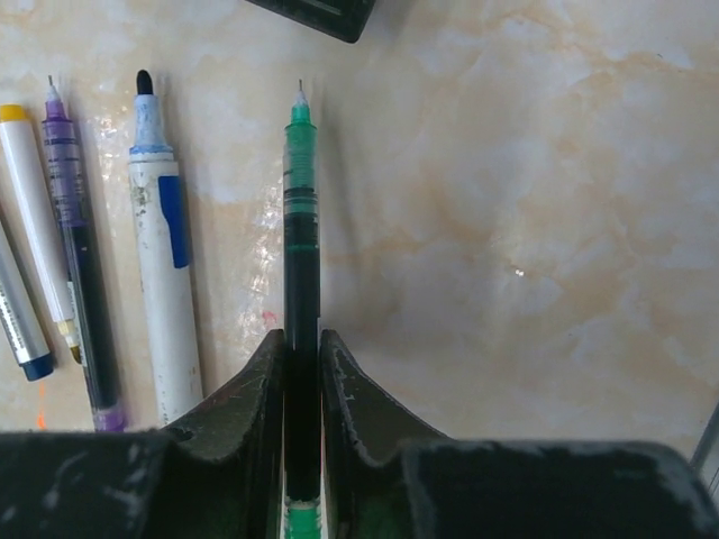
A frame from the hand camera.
**Is the green pen near (300, 202) further back in the scene than the purple pen near (78, 258)? (Y/N)**
N

**How far apart, point to point, are the purple pen near (78, 258) and pixel (490, 265) in m? Answer in a sentence.**
Taking depth into account, the purple pen near (78, 258) and pixel (490, 265) are 0.130 m apart.

**Is the gap between the camera and the white-and-blue marker near (161, 248) smaller than 0.3 m? (Y/N)**
Y

**Camera-to-pixel (34, 238) range in m? Answer in a sentence.**
Pixel (34, 238) is at a depth of 0.153 m.

**Any idea how far the white-and-blue marker near (161, 248) is from the green pen near (300, 202) in m? Answer in a sentence.**
From the white-and-blue marker near (161, 248) to the green pen near (300, 202) it is 0.048 m.

**From the camera, how far is pixel (490, 265) in m? Answer in a sentence.**
Relative to the camera, pixel (490, 265) sits at a depth of 0.143 m.

